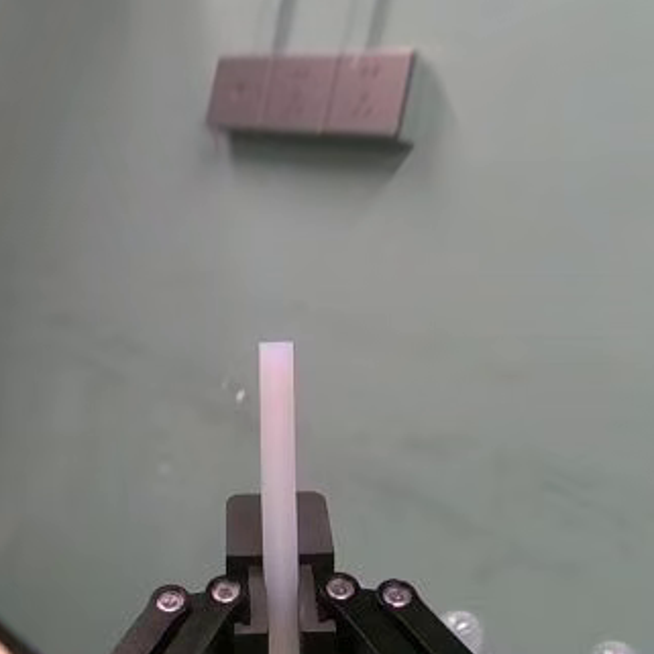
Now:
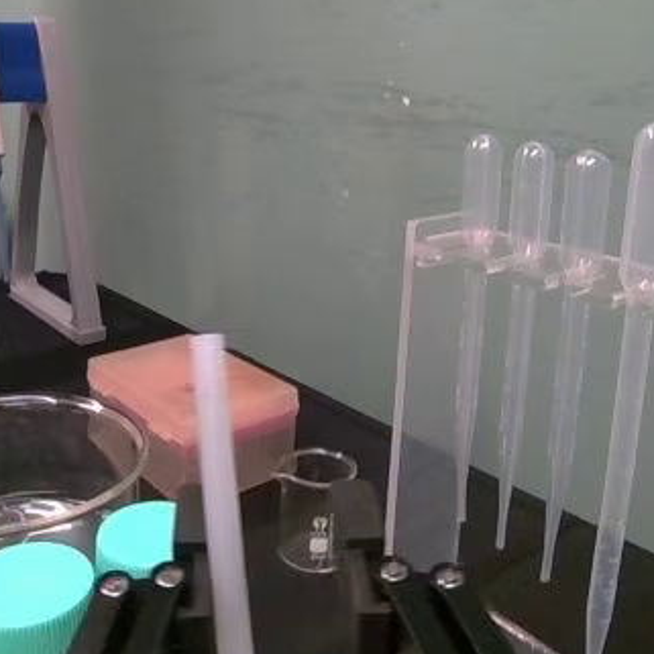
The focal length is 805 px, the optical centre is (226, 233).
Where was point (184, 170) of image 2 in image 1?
[10, 401]
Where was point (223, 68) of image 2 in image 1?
[73, 313]
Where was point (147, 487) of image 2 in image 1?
out of view
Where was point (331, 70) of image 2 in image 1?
[176, 347]
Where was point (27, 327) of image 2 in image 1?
out of view
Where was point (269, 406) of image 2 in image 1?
out of view
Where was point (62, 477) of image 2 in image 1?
out of view
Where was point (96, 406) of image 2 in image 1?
out of view
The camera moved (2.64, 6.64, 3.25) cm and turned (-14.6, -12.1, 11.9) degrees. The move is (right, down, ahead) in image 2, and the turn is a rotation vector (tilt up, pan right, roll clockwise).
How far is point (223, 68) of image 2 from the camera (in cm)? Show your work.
In image 1: (73, 313)
Lens distortion: small
Without the rotation = (73, 313) rotated by (14.6, 12.1, -11.9) degrees = (242, 120)
Parallax in y = 120 - 68 = 52 px
Pixels from centre = 120 - 233 = -113 px
Depth = (focal length * move down - pixels from centre * move ahead) / parallax = (805 * 6.64 - (-113) * 3.25) / 52 = (5345.2 - (-367.25)) / 52 = 5712.45 / 52 = 109.9 cm
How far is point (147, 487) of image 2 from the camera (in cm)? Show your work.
In image 1: out of view, so can't triangulate
Estimated depth: about 46.6 cm
